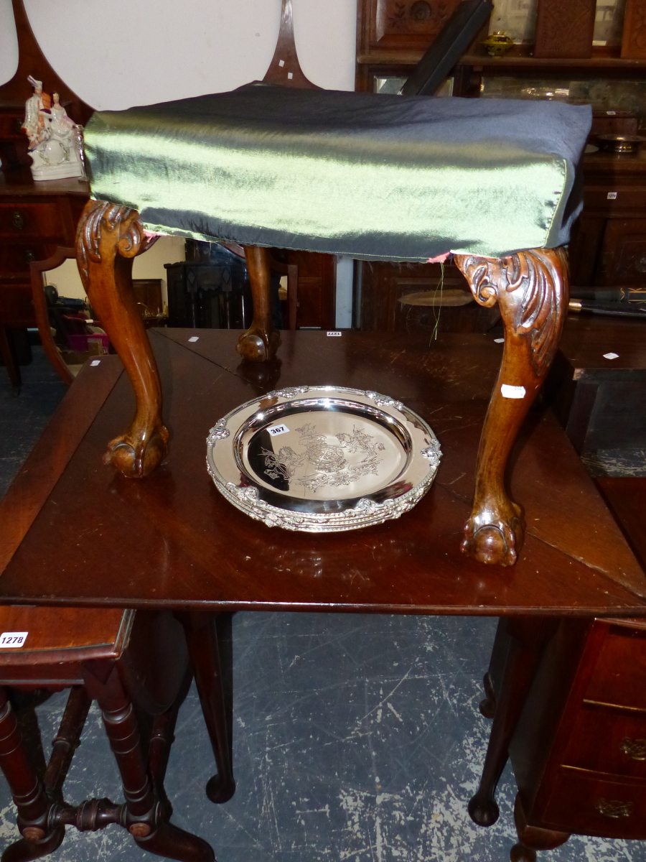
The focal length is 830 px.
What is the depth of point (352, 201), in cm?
80.2
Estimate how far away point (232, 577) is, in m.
0.883
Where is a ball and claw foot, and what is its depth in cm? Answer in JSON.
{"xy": [137, 452], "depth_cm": 101.6}
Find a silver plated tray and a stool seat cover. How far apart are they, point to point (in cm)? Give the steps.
Silver plated tray: pixel (322, 458), depth ≈ 104.1 cm
Stool seat cover: pixel (347, 169), depth ≈ 79.0 cm
Difference in the image plane ≈ 28.6 cm
Depth difference = 104.1 - 79.0 = 25.1 cm
Total distance = √(difference in the image plane² + depth difference²) = √(28.6² + 25.1²) = 38.1 cm
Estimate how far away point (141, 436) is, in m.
1.021
